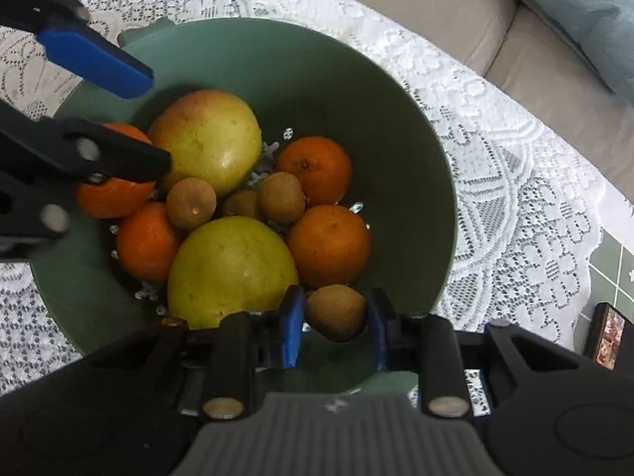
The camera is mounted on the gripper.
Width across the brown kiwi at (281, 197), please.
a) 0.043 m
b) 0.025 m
b

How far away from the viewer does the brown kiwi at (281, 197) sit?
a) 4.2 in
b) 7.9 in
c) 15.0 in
b

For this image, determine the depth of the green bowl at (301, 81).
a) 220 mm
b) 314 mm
a

